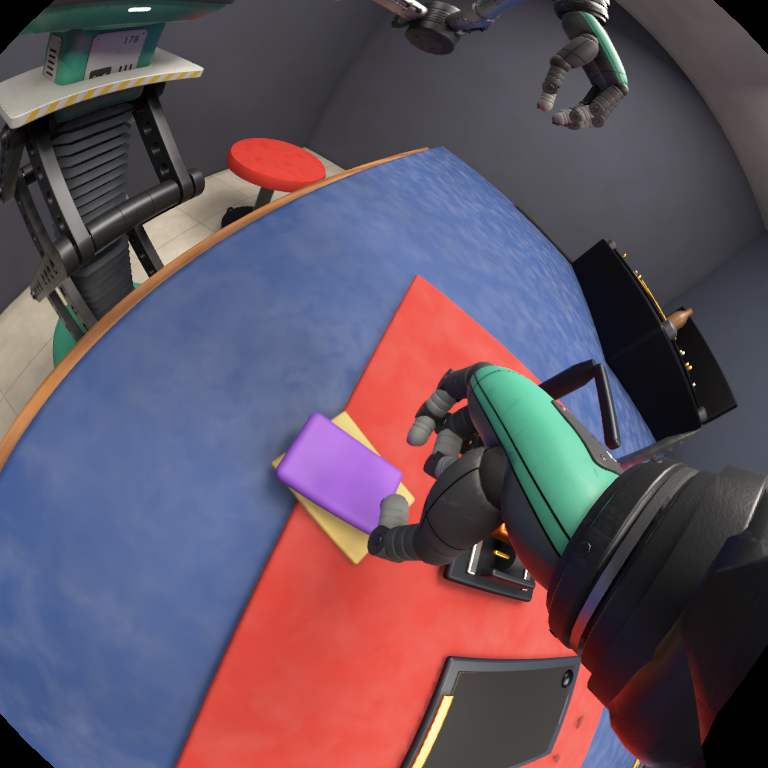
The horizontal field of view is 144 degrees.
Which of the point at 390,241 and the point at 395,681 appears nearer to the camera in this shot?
the point at 395,681

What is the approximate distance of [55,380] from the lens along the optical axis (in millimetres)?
173

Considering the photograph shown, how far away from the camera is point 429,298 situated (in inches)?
16.04

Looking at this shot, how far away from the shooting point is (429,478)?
27.5 centimetres

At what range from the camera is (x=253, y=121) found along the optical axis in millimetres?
1275

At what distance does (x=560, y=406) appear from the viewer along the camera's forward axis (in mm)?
100

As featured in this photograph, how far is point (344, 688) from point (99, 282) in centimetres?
69.8

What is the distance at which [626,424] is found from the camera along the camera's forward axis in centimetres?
76.4

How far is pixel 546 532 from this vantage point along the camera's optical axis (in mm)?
63

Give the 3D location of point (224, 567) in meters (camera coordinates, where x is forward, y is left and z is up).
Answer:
(0.162, 0.109, -0.125)

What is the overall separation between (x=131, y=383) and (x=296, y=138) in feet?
8.75

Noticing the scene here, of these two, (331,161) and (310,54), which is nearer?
(310,54)

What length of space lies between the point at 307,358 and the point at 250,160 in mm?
1157

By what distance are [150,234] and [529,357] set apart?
1.59m

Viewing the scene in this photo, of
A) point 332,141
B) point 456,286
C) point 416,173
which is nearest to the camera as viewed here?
point 456,286

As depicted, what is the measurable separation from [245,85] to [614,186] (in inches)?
100.97

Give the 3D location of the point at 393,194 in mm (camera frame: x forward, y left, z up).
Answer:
(544, -20, 390)

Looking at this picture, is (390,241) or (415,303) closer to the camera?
(415,303)

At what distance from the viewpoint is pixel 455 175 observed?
936mm

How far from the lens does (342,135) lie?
193.9 centimetres

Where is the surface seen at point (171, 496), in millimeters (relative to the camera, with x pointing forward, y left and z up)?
(164, 146, -77)

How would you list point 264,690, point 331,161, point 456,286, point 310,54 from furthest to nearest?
point 331,161, point 310,54, point 456,286, point 264,690

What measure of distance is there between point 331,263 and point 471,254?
37.2 cm
